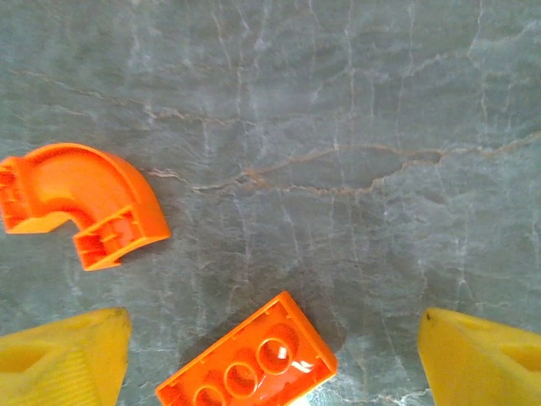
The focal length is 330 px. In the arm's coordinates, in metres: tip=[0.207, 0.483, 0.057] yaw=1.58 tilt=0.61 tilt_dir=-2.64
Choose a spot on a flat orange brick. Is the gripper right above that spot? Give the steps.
Flat orange brick: at (249, 359)
Where the gripper would land: (296, 305)
Offset right in the picture: about -0.017 m
Offset up in the picture: about -0.021 m
Picture right, in the arm's axes = (cos(yaw), sin(yaw)) = (cos(1.58), sin(1.58)) = (-0.009, 1.000)
Picture up, in the arm's axes = (-sin(yaw), cos(yaw)) = (-1.000, -0.009)
Move = offset right * picture right + offset up * picture up = -0.017 * (-0.009, 1.000) + (-0.021) * (-1.000, -0.009) = (0.021, -0.017) m
Goal = tip + move = (0.207, 0.483) + (0.021, -0.017) = (0.228, 0.466) m
Length of the move = sqrt(0.021^2 + (-0.017)^2) = 0.027 m
Lined up (within 0.02 m)? 0.027 >= 0.02, so no
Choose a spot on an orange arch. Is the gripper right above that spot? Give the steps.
Orange arch: at (80, 203)
Where the gripper would land: (296, 305)
Offset right in the picture: about -0.096 m
Offset up in the picture: about 0.037 m
Picture right, in the arm's axes = (cos(yaw), sin(yaw)) = (cos(1.58), sin(1.58)) = (-0.009, 1.000)
Picture up, in the arm's axes = (-sin(yaw), cos(yaw)) = (-1.000, -0.009)
Move = offset right * picture right + offset up * picture up = -0.096 * (-0.009, 1.000) + 0.037 * (-1.000, -0.009) = (-0.036, -0.096) m
Goal = tip + move = (0.207, 0.483) + (-0.036, -0.096) = (0.171, 0.387) m
Length of the move = sqrt((-0.036)^2 + (-0.096)^2) = 0.103 m
Lined up (within 0.02 m)? 0.103 >= 0.02, so no
